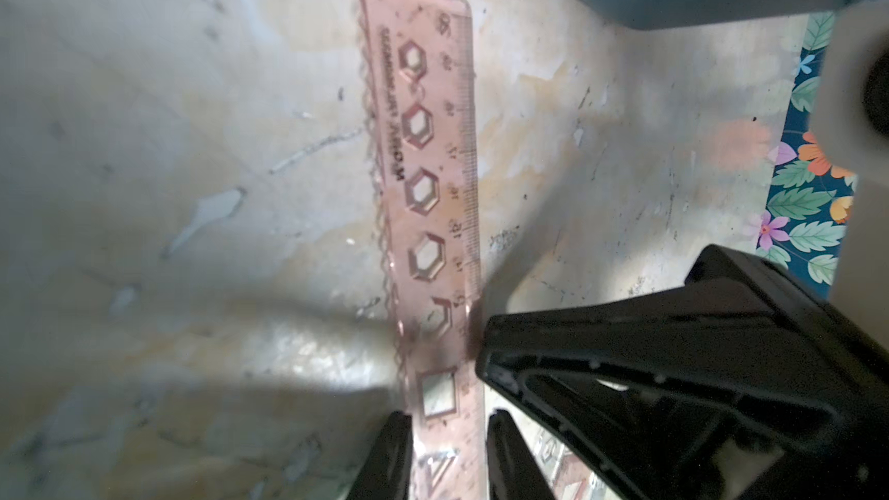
- what's the side-to-side gap from the fingers to the pink stencil ruler seen at 431,177
Roughly is fine. Say it as you would aloud.
- left by six millimetres
- What advance is still needed to bring the fingertips level with the pink stencil ruler seen at 431,177? Roughly is fine. Say it as you would aloud.
- twenty-four millimetres
